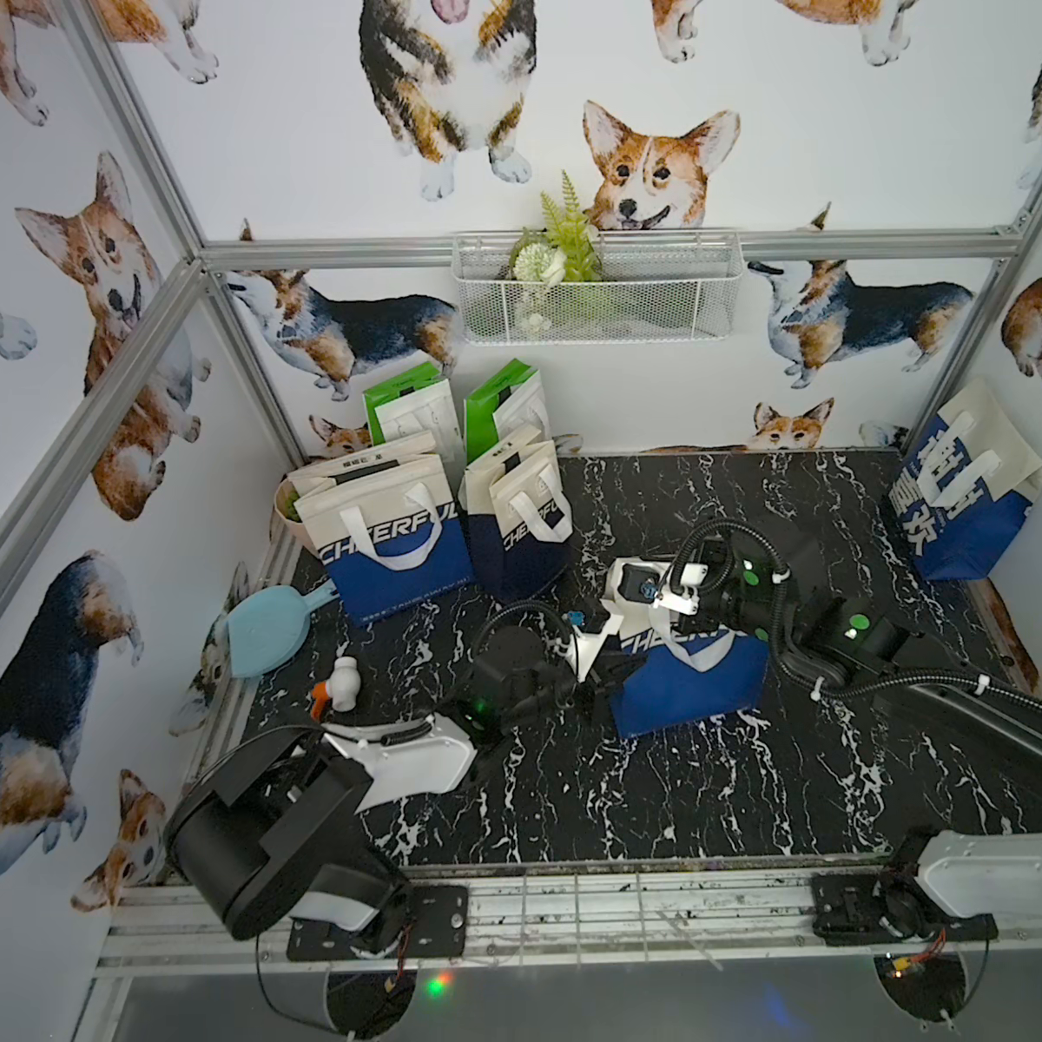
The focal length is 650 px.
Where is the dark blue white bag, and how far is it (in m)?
(519, 530), 0.901 m
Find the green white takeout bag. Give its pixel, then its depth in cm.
(416, 405), 96.6 cm
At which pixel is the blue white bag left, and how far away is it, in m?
(384, 523), 0.904 m
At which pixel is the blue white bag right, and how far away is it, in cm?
(959, 477), 96.7 cm
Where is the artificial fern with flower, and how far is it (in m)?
(540, 267), 0.844 m
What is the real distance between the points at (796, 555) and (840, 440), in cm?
83.3
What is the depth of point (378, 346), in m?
1.088
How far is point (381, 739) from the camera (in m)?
0.530
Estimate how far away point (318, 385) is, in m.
1.144
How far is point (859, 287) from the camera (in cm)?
102.3
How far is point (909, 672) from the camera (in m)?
0.504
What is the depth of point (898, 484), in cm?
110.8
